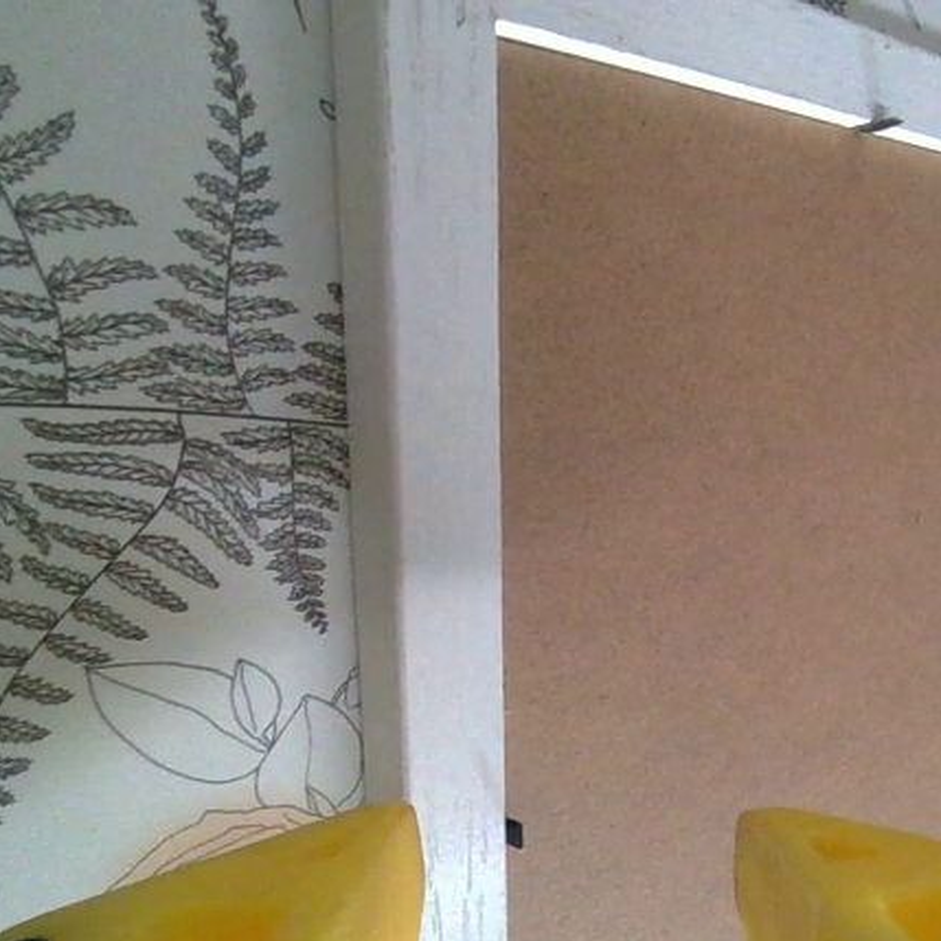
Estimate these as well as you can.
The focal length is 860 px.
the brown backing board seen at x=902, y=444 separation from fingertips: 13 centimetres
